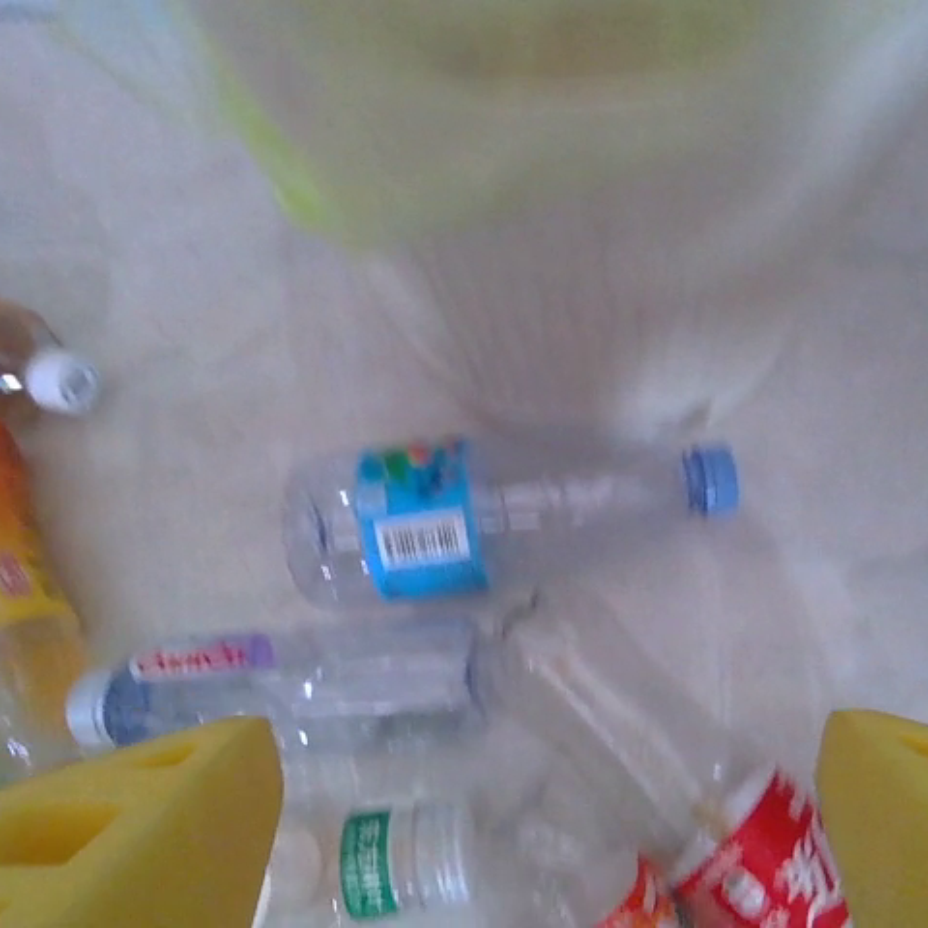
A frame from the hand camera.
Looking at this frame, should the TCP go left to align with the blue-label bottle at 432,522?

Yes

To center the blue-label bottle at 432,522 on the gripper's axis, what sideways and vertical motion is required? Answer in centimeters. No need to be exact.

4cm to the left; 9cm down

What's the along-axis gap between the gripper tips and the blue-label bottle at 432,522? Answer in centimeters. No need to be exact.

20cm

